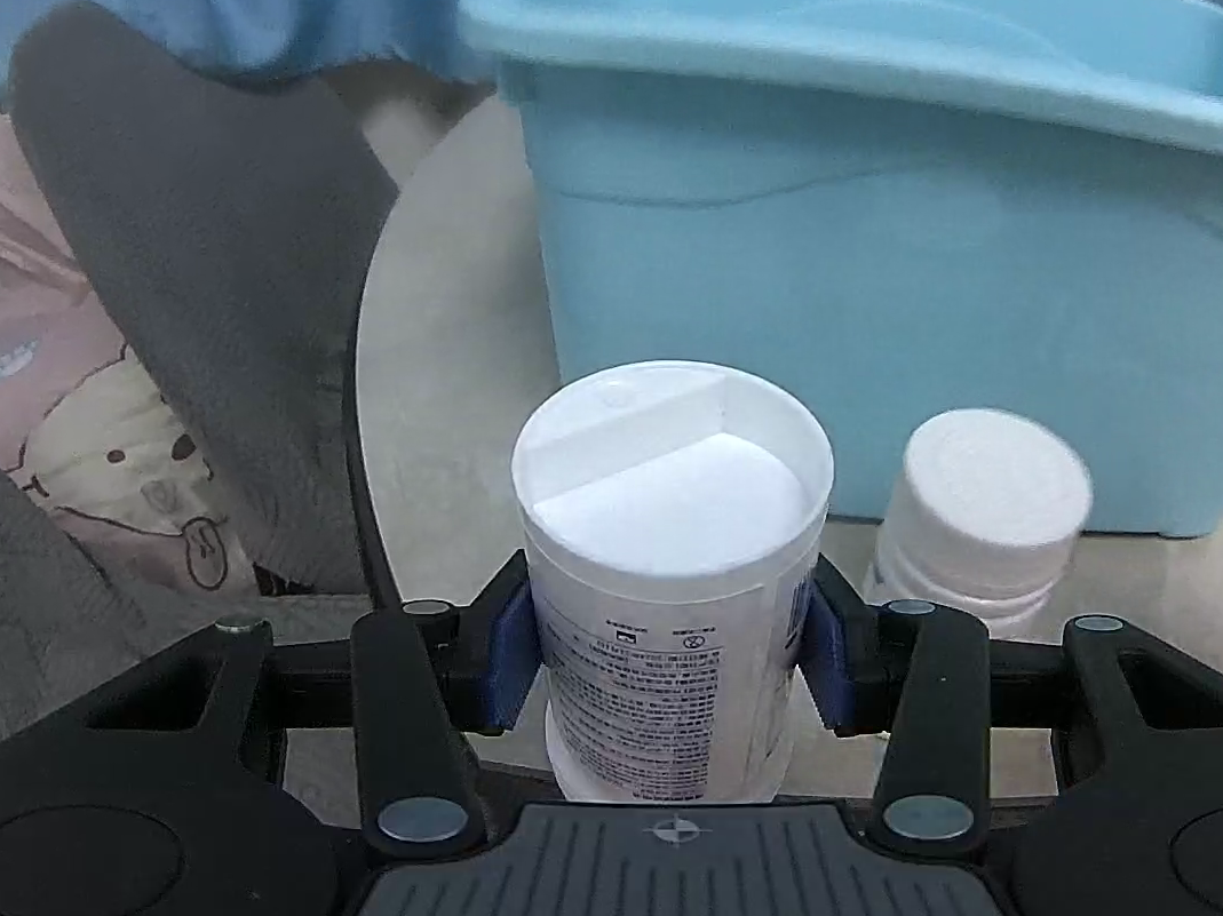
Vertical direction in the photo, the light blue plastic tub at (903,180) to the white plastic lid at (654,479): down.
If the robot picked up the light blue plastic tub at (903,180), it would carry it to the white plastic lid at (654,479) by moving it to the left in the frame.
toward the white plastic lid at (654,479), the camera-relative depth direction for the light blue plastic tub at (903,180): closer
